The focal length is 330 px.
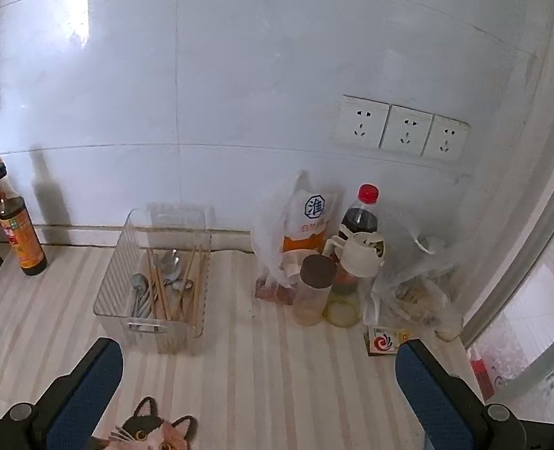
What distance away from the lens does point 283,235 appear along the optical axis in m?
0.56

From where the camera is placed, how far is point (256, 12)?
1.329 feet

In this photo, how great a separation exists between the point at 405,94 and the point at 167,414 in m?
0.63

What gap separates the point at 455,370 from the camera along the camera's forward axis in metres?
0.52

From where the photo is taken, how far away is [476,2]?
1.282 ft

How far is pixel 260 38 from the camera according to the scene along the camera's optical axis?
432 mm

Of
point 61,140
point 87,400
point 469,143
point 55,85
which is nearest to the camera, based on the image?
point 87,400

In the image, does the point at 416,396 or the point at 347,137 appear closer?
the point at 416,396

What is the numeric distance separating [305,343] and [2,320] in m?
0.58

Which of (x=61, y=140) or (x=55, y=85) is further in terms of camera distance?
(x=61, y=140)

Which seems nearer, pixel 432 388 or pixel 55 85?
pixel 432 388

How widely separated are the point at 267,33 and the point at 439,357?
62.5cm

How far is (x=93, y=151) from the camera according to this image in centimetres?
51.4

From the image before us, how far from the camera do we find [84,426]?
0.07m

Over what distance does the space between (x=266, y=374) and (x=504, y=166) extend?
610 mm

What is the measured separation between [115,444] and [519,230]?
80.0 centimetres

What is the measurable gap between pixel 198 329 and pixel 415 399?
18.83 inches

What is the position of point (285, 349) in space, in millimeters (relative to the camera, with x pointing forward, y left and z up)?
(524, -15, -205)

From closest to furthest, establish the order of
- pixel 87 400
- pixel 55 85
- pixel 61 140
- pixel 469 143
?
1. pixel 87 400
2. pixel 55 85
3. pixel 61 140
4. pixel 469 143

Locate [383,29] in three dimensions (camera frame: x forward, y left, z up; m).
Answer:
(0.431, -0.167, 0.306)

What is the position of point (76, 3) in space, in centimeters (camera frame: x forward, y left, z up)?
(34.5, 29.3, 34.1)

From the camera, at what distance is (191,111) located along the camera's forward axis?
0.49 m

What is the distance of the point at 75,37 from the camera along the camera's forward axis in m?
0.38
